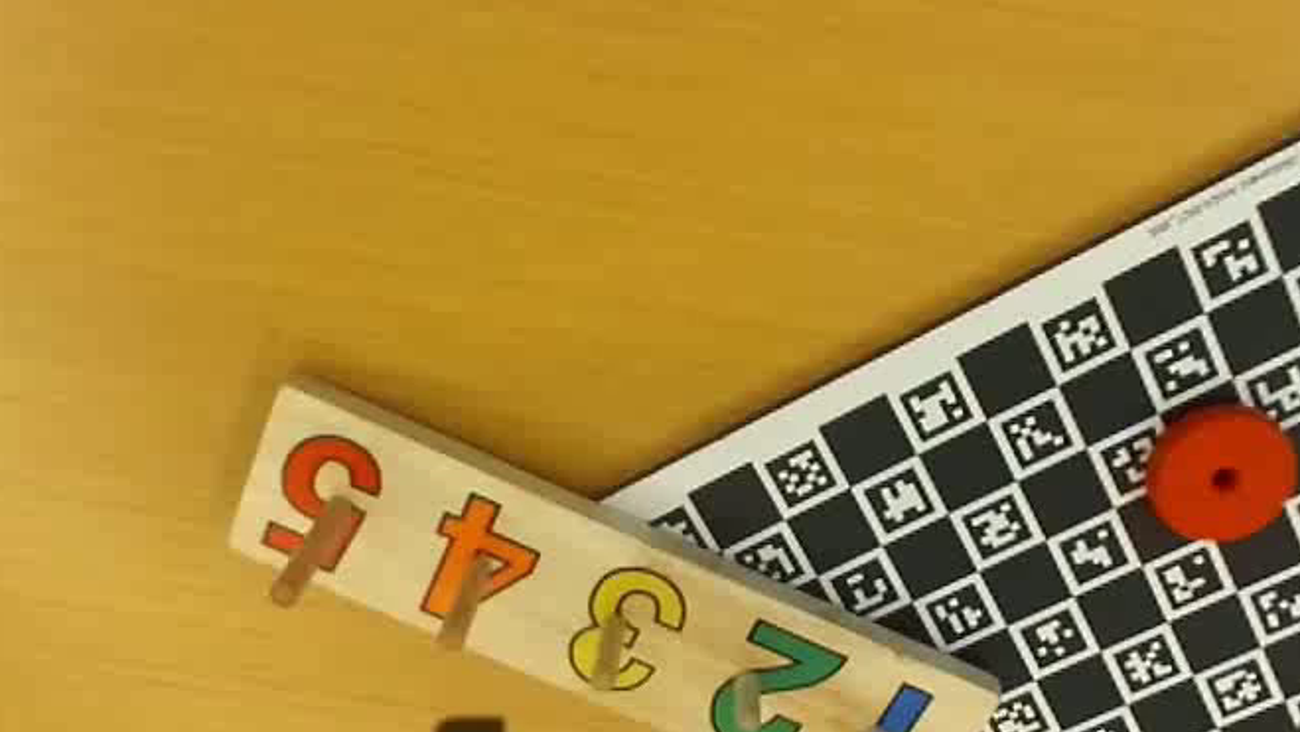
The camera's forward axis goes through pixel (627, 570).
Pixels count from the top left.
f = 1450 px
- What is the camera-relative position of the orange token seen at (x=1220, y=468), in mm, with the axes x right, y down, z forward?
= (155, -27, 378)
